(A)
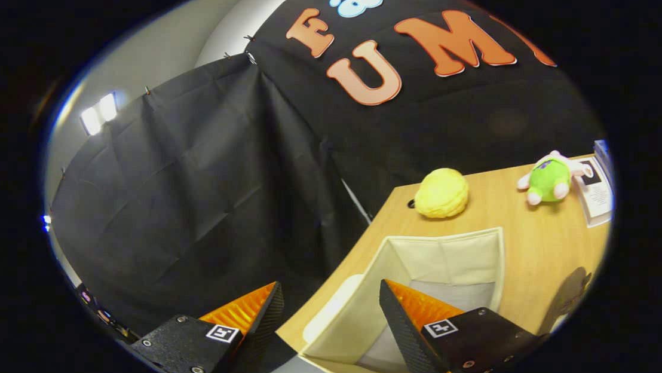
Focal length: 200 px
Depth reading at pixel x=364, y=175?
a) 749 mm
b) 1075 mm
b) 1075 mm
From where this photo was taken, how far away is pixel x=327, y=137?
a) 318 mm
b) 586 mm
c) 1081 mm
c) 1081 mm
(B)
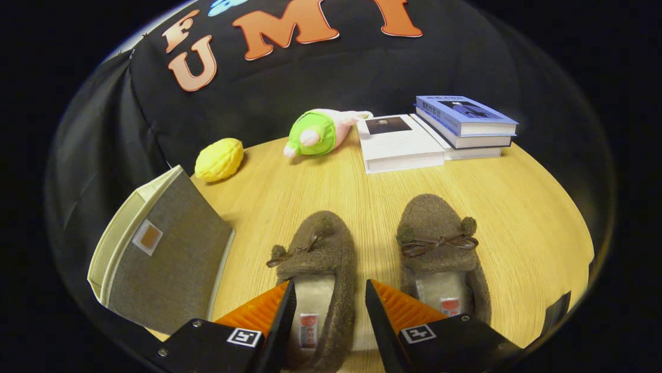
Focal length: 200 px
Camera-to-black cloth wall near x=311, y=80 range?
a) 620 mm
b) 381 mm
a) 620 mm
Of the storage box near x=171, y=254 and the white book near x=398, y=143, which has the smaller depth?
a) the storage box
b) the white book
a) the storage box
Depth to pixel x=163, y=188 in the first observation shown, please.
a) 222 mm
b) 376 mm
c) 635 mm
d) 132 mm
c) 635 mm
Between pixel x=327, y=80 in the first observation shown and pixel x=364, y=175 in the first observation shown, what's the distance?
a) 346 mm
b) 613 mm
b) 613 mm
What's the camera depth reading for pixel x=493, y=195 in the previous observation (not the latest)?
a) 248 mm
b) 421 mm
b) 421 mm
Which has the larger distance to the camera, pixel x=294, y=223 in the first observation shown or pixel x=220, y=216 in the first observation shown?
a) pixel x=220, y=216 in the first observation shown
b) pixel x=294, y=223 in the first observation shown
b) pixel x=294, y=223 in the first observation shown
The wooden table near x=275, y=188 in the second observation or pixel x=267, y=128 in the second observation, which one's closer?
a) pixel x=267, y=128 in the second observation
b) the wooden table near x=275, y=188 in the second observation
b) the wooden table near x=275, y=188 in the second observation
